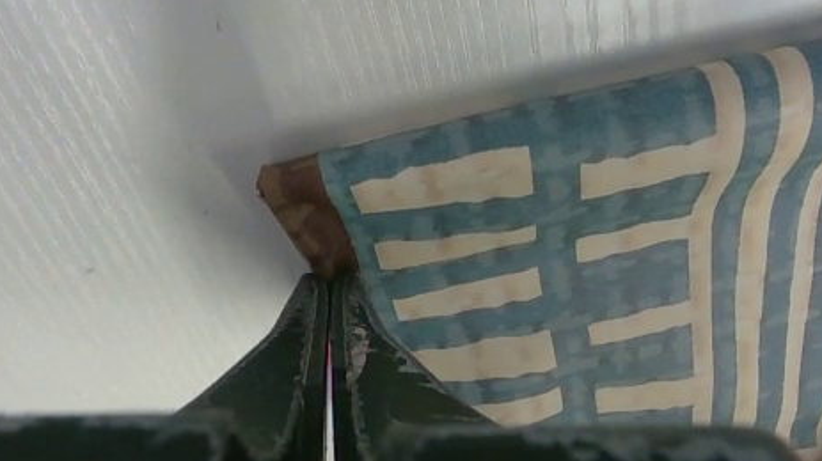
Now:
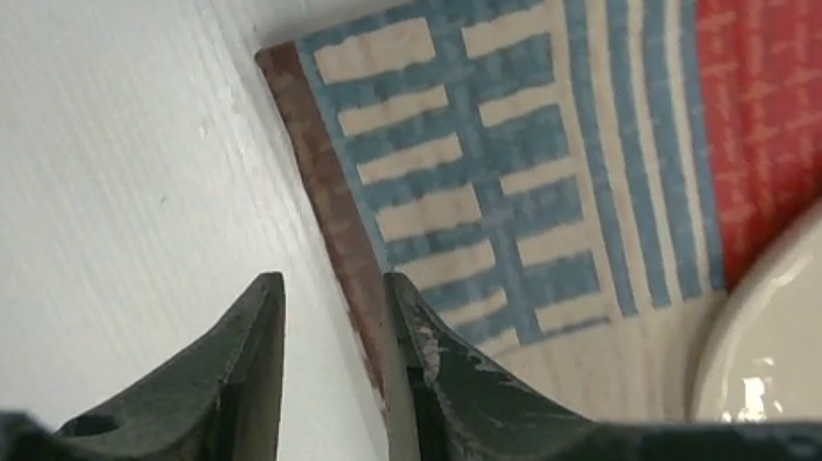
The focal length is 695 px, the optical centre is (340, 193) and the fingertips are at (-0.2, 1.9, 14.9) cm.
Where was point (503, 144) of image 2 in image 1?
[600, 284]
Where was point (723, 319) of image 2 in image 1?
out of view
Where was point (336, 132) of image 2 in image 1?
[369, 263]
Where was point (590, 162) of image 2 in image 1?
[714, 309]
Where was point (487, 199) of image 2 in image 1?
[567, 348]
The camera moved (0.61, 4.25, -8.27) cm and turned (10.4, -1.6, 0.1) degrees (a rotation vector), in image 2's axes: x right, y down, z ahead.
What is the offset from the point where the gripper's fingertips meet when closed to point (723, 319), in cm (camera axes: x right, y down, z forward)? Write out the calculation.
Match in image 1: out of view, so can't triangulate
Estimated depth ≈ 23.8 cm
Right of the camera ≈ 13.3 cm
Down from the camera ≈ 4.4 cm
Offset = (right, down, depth) - fingertips = (13.3, 4.4, 23.8) - (-0.2, 1.9, 14.9) = (13.5, 2.5, 8.9) cm
Between the fingers? no
